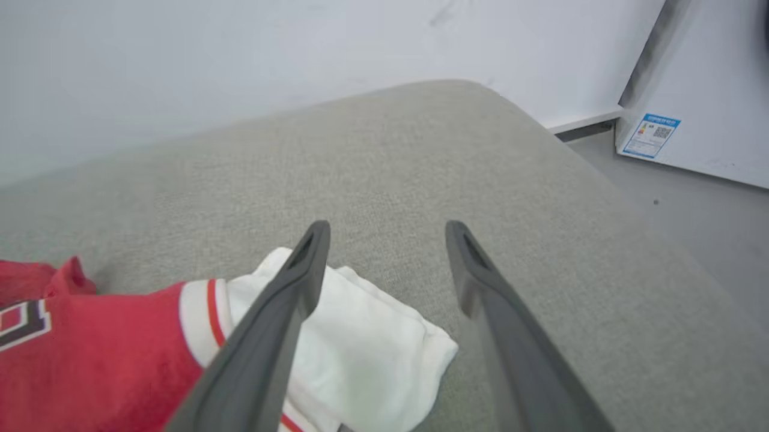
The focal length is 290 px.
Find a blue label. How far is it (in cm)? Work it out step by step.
Position in the image: (651, 134)
Edges: (637, 156), (664, 116)
Size in pixels = √((664 − 637)² + (156 − 116)²) = 48 px
Actual size ≈ 11.2 cm
Distance from the camera = focal length × actual size ÷ size in pixels = 290 × 11.2 ÷ 48 = 67.7 cm
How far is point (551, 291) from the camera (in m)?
0.176
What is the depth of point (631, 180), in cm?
73.2
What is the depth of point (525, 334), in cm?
6.6
